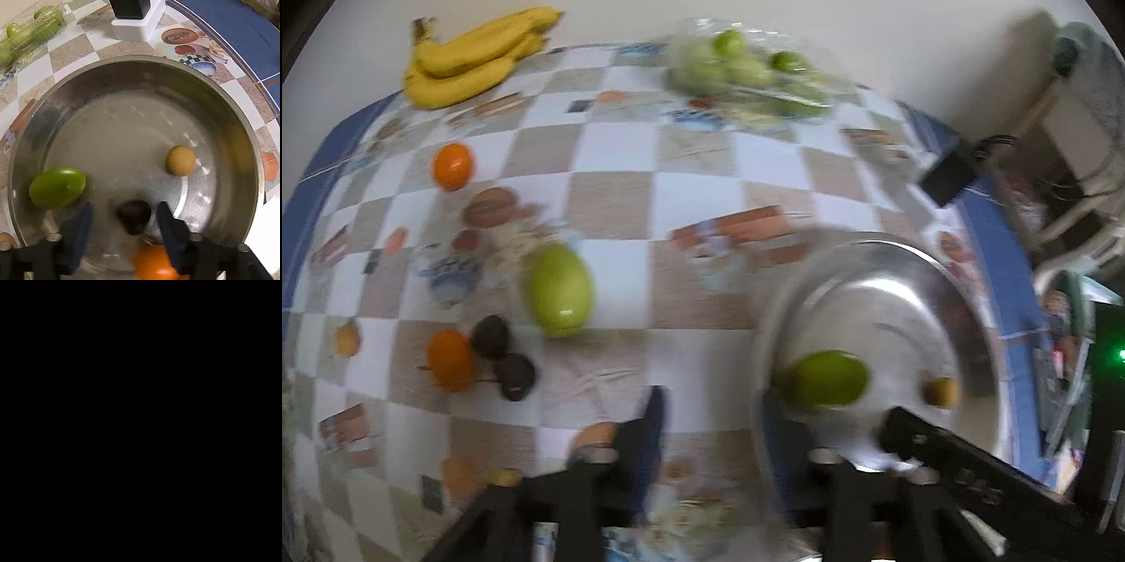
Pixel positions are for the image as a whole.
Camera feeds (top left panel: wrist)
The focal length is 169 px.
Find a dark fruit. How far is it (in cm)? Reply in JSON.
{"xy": [135, 217], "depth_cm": 12.2}
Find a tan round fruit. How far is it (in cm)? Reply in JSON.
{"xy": [180, 161], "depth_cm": 12.5}
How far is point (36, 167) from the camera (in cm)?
16.8
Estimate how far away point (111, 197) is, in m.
0.154
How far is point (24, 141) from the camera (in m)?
0.156
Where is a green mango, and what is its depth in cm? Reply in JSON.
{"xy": [57, 187], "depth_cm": 13.6}
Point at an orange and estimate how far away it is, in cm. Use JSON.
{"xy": [155, 265], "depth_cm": 10.5}
